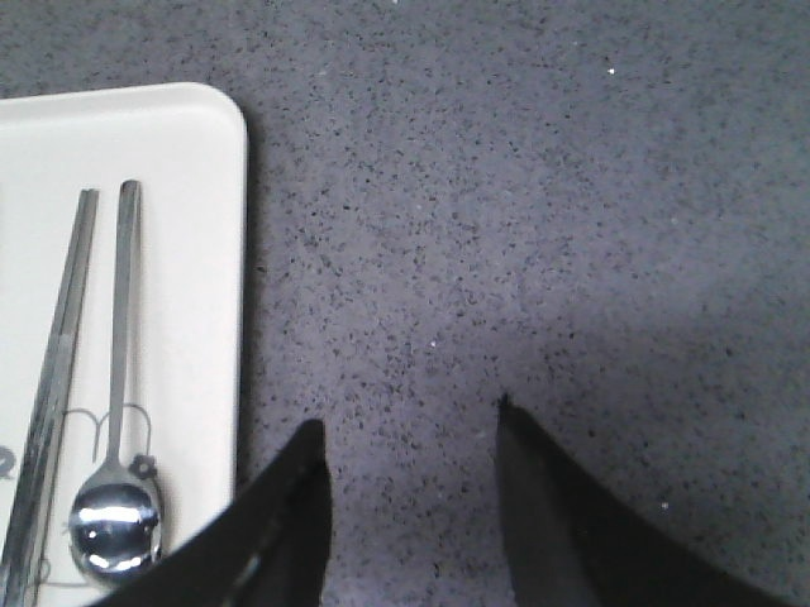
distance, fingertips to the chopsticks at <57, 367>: 220 mm.
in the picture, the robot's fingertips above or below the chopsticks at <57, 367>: Below.
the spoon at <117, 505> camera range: 243 mm.
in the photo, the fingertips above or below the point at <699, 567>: Above.
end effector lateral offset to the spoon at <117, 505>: Left: 113 mm.
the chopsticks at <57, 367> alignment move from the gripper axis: Left: 154 mm, down: 58 mm.
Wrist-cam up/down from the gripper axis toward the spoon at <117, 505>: Down.
